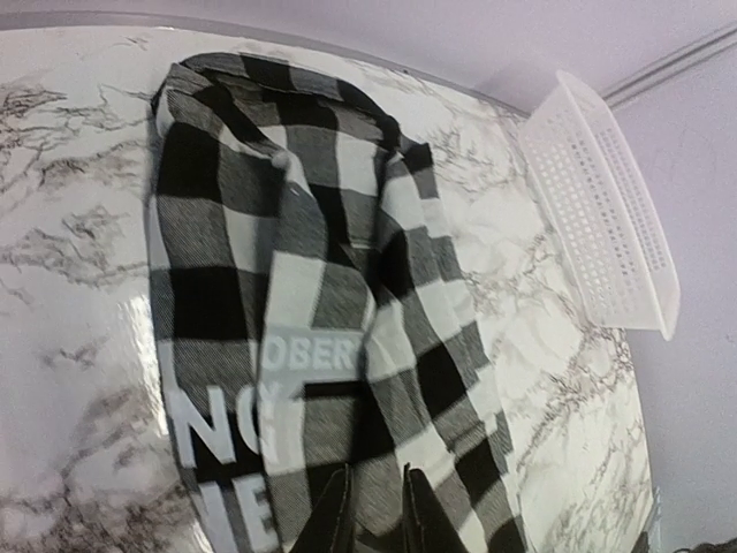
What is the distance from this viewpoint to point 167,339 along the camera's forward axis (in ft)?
0.52

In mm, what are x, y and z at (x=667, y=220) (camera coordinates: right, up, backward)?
(487, 107, -518)

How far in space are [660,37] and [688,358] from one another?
0.51m

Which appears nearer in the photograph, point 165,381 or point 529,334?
point 165,381

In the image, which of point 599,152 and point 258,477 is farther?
point 599,152

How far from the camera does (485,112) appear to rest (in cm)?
44.0

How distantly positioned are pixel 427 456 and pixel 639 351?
0.56 metres

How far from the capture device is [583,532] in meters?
0.34

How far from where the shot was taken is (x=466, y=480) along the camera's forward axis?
226 mm

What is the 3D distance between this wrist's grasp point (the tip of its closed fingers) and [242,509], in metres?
0.10

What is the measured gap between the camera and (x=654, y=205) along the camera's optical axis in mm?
532

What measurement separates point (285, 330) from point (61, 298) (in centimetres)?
11.2

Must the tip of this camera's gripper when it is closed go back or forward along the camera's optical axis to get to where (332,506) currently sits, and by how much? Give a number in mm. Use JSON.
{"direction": "back", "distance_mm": 20}

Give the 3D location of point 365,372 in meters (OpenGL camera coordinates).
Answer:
(-0.006, -0.050, -0.215)

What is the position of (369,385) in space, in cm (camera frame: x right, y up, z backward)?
(-0.4, -5.3, -20.2)

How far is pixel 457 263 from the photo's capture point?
29.5cm

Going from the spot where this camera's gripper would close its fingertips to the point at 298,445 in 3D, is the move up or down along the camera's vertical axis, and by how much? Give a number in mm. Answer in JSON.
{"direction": "down", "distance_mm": 25}

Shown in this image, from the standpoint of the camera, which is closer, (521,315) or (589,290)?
(521,315)

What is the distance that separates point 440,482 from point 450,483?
11 mm

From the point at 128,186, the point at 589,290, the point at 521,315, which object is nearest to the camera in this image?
the point at 128,186

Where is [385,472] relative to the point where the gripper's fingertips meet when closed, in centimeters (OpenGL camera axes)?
(0.4, -4.5, -9.4)

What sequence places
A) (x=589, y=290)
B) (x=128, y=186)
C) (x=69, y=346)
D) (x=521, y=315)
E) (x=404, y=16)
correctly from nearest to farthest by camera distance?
1. (x=69, y=346)
2. (x=128, y=186)
3. (x=404, y=16)
4. (x=521, y=315)
5. (x=589, y=290)

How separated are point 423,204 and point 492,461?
0.20 meters

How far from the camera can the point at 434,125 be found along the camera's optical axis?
0.36 metres

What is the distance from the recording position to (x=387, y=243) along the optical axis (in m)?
0.25

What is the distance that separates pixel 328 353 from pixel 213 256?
7.6 cm

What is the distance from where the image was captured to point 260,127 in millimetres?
216
